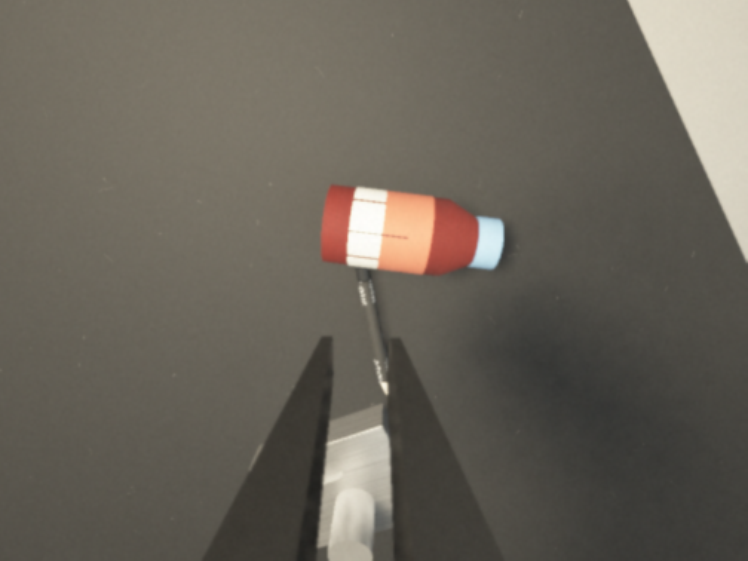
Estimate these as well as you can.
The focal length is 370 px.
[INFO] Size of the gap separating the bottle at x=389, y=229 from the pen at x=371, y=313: 0.9 cm
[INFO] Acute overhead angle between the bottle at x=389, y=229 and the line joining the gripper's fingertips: 5°
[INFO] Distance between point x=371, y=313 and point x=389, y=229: 7.7 cm
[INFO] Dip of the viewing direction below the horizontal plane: 70°
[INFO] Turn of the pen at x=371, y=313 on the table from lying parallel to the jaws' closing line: 77°
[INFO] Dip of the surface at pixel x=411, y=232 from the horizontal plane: 15°
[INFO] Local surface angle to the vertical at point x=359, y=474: 90°
